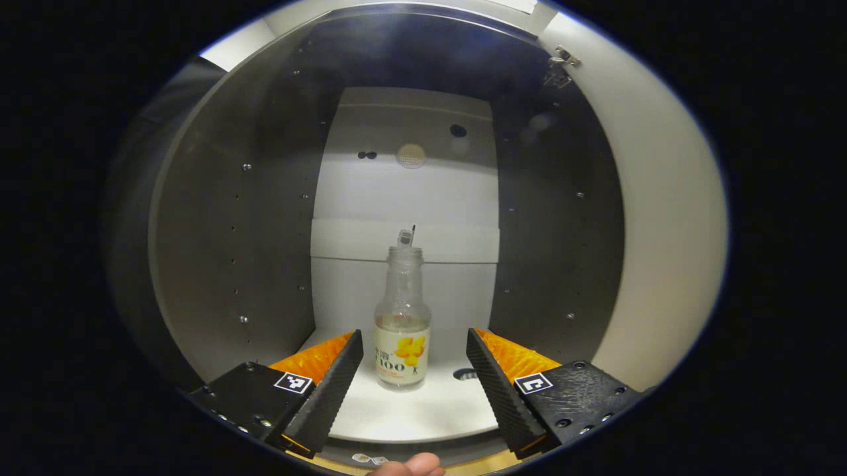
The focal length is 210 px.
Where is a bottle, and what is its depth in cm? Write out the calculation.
Pixel: (401, 315)
Opposite edges: (376, 307), (428, 307)
Apparent span = 428 - 376 = 52 px
True span: about 5.3 cm
Distance = focal length * true span / apparent span = 210 * 5.3 / 52 = 21.4 cm
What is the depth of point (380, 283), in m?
0.357
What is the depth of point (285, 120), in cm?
17.2
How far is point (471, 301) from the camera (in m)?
0.380
